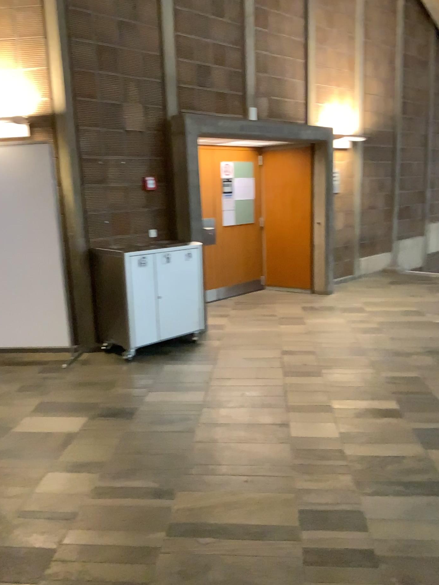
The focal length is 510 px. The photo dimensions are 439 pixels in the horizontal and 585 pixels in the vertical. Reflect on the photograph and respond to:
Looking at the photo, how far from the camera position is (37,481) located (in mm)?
2738

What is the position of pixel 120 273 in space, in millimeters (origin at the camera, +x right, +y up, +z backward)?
(-885, 169, -4591)

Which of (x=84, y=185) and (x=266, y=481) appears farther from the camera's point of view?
(x=84, y=185)

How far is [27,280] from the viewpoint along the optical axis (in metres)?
4.60

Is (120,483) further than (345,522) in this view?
Yes

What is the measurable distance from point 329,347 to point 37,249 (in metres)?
2.82

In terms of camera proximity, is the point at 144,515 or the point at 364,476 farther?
the point at 364,476

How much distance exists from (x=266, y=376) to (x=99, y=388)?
4.40 feet

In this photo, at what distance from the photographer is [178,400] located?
376 centimetres

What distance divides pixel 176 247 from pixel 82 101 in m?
1.62

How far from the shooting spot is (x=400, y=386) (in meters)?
3.85

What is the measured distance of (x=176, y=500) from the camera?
99.9 inches

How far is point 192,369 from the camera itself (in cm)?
440

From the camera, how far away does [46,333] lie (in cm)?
472

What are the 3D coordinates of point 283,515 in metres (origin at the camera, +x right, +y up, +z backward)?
(0.30, -1.05, -2.39)

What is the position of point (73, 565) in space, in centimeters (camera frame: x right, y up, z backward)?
(-61, -114, -213)

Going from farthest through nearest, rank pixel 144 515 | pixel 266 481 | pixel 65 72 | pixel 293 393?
pixel 65 72 → pixel 293 393 → pixel 266 481 → pixel 144 515

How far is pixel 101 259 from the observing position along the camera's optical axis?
4.73 metres

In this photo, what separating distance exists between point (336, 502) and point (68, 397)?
7.21 feet

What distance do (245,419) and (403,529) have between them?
1.33m

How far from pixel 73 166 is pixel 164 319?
1.64m

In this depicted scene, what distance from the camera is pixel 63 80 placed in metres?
4.51

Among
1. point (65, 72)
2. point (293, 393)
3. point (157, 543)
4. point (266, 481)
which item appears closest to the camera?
point (157, 543)
